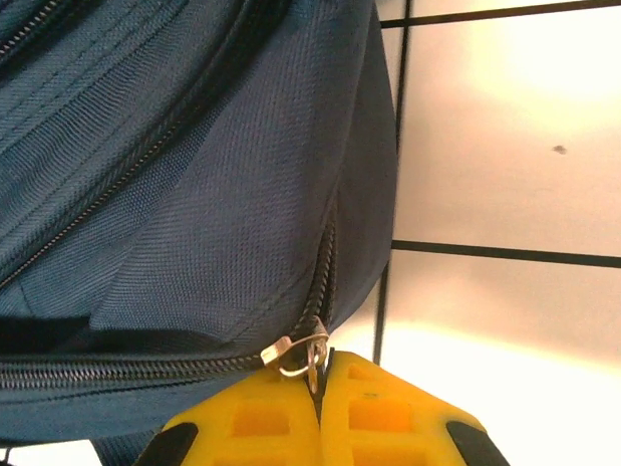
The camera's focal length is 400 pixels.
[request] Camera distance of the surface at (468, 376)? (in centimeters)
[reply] 15.1 centimeters
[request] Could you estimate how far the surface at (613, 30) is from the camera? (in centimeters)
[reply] 14.9 centimeters
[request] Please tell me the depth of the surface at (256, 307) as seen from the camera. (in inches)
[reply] 2.9 inches
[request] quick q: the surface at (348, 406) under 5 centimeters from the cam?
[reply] No
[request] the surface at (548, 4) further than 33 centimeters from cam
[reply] No
